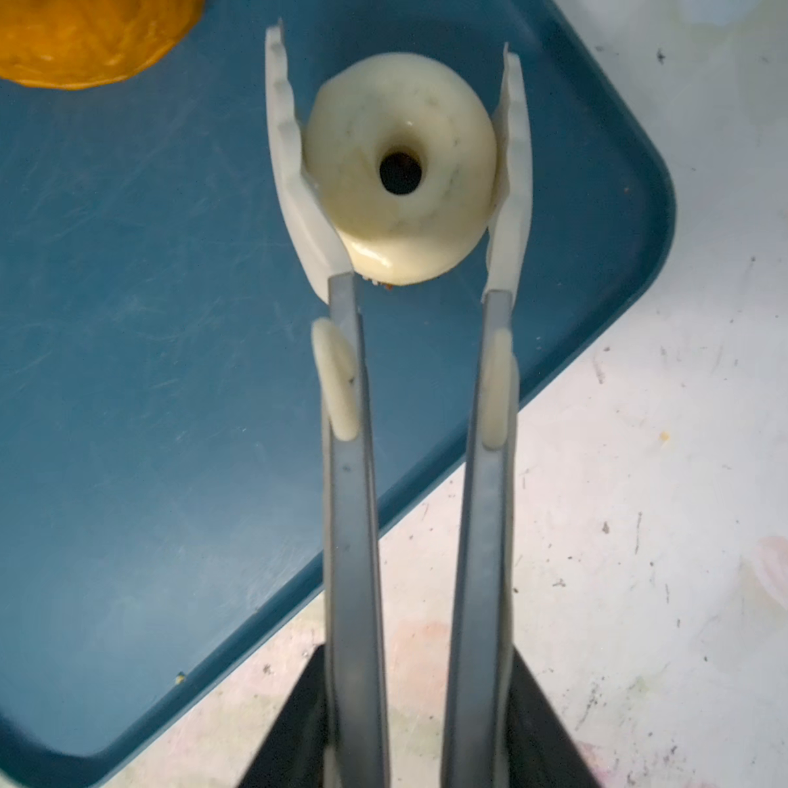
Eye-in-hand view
Q: Side of the dark teal tray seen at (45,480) with respect to the end effector: left or right? Answer in a sentence.
A: In this image, the dark teal tray sits on the gripper's left.
Q: Depth of the dark teal tray from the viewer in mm? Answer in a sentence.
A: Looking through the camera, the dark teal tray is about 195 mm away.
